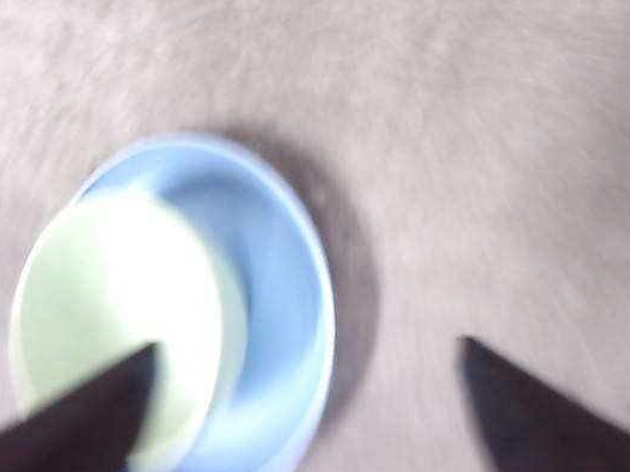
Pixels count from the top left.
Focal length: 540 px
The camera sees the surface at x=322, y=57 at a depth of 10.6 inches.
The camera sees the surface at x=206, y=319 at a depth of 11.2 inches.
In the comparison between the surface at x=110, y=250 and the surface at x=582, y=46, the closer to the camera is the surface at x=582, y=46.
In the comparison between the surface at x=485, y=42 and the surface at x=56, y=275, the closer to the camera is the surface at x=485, y=42.
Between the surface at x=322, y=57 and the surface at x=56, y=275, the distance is 6.9 inches.
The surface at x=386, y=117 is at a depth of 9.9 inches.
